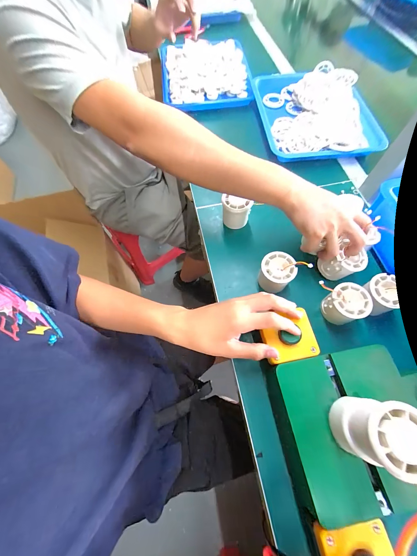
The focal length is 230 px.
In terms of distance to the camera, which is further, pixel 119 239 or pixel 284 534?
pixel 119 239

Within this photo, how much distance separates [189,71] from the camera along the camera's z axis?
699 mm

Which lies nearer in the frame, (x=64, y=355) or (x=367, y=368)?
(x=64, y=355)

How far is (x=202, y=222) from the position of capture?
49.8 centimetres

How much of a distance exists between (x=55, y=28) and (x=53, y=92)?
0.239 feet

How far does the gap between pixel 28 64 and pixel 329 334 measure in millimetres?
614

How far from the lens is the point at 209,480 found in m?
0.469

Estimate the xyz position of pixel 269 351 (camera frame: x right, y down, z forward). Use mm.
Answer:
(78, 94, 294)

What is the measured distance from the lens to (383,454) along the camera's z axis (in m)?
0.193

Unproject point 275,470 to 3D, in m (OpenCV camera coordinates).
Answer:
(0.090, 0.261, 0.310)

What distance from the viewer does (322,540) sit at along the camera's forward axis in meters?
0.235

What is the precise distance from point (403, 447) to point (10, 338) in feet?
1.155

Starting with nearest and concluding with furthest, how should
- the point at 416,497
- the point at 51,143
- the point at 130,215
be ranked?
1. the point at 416,497
2. the point at 51,143
3. the point at 130,215

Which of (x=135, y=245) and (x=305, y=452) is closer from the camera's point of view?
(x=305, y=452)

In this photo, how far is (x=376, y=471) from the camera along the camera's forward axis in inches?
10.23

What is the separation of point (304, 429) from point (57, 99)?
57.9 centimetres

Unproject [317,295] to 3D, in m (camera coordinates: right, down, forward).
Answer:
(0.193, 0.032, 0.406)

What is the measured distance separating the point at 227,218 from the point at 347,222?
0.207 meters

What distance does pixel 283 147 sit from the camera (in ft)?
1.780

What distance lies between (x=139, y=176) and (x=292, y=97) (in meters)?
0.496

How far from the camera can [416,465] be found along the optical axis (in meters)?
0.188

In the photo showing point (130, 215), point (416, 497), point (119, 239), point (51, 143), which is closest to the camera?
point (416, 497)

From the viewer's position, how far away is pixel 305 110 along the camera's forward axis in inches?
23.45
